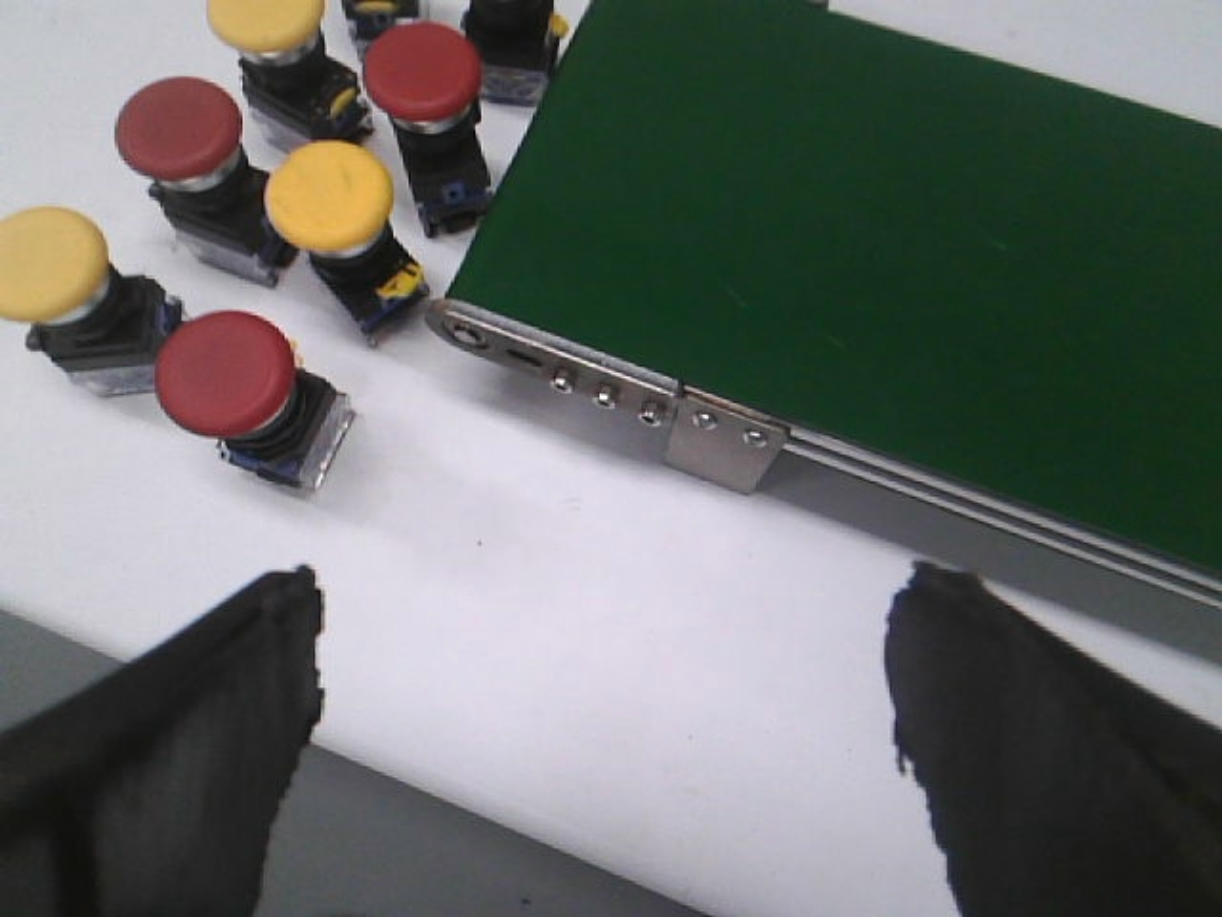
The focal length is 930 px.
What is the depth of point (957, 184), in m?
0.298
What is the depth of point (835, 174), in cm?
29.8
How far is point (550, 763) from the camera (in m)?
0.303
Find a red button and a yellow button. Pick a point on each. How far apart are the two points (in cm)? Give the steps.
Red button: pixel (226, 367), depth: about 26.5 cm
Yellow button: pixel (52, 249), depth: about 27.7 cm
Offset across the image: about 6.6 cm
Depth offset = 27.7 - 26.5 = 1.2 cm
Straight-line distance = sqrt(offset across the image^2 + depth offset^2) = sqrt(6.6^2 + 1.2^2) = 6.7 cm
